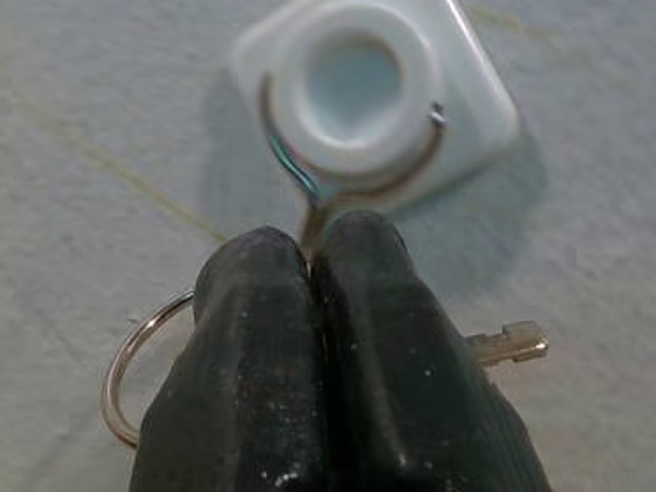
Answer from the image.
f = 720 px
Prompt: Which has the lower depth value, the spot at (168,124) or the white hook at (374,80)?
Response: the white hook at (374,80)

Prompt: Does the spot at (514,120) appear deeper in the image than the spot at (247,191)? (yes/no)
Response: no

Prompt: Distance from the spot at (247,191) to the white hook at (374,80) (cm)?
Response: about 3.4 cm

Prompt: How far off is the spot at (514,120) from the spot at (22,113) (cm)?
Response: about 11.2 cm

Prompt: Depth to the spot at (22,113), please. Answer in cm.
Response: about 16.3 cm

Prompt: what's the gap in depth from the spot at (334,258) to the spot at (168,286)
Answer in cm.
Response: about 7.1 cm

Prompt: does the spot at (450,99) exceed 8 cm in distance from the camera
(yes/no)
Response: yes

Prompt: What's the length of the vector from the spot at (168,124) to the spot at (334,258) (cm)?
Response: about 8.0 cm

